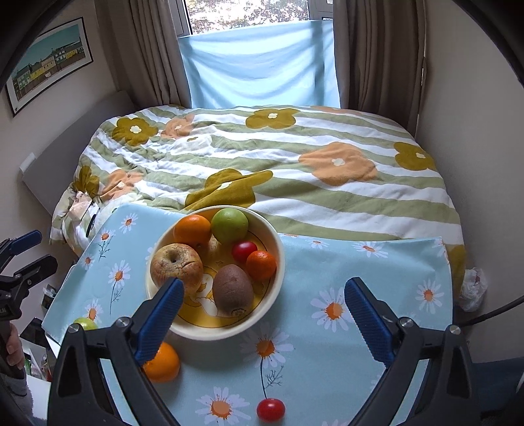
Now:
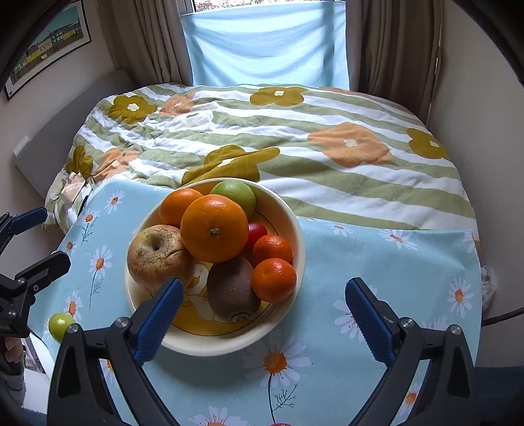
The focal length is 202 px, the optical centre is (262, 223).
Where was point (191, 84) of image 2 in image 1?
[189, 106]
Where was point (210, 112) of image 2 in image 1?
[208, 136]
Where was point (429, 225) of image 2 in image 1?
[411, 234]
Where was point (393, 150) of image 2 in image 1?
[379, 165]
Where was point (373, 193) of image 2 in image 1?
[358, 208]
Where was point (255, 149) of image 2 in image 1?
[251, 172]
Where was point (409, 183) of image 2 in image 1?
[393, 196]
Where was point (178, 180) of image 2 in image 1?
[182, 202]
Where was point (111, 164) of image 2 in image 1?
[117, 185]
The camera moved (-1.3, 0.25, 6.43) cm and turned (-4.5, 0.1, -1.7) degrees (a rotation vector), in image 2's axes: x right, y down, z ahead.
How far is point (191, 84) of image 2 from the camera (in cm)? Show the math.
Match in image 1: (189, 106)
Lens distortion: too large to triangulate
Depth ≈ 121.7 cm
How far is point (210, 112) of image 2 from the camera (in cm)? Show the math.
Match in image 1: (208, 136)
Lens distortion: too large to triangulate
Depth ≈ 79.2 cm
